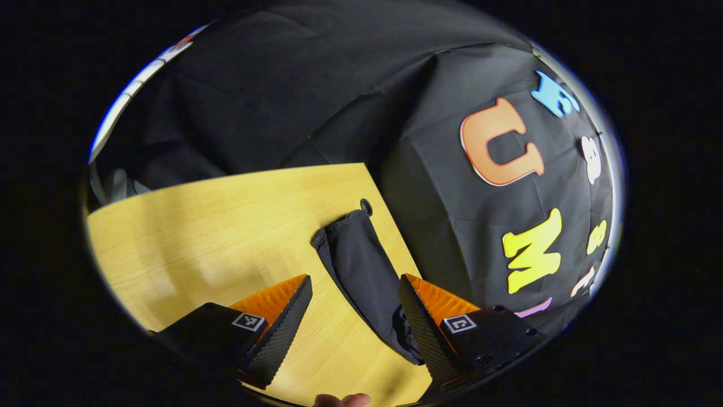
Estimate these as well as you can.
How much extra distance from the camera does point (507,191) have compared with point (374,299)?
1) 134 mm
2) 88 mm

1) 134 mm

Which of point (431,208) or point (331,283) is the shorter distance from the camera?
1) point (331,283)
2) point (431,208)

1) point (331,283)

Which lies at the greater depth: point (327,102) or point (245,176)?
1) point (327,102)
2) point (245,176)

1) point (327,102)

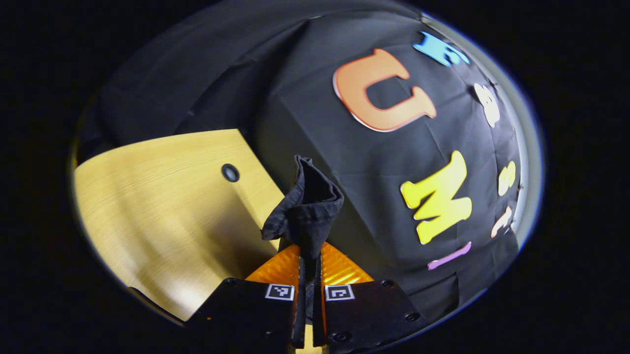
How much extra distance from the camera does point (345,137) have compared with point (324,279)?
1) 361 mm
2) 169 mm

1) 361 mm

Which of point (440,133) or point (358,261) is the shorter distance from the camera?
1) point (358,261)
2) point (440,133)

2) point (440,133)

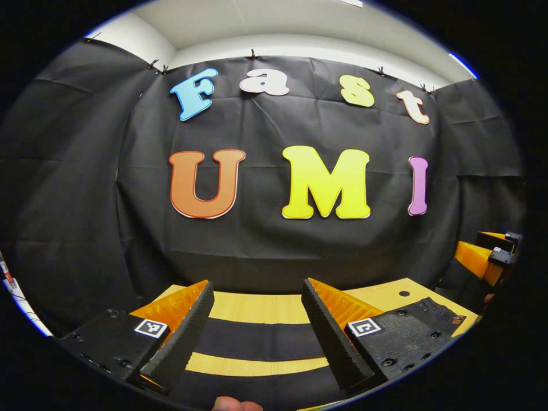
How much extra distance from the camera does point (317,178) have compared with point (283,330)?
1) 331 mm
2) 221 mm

1) 331 mm

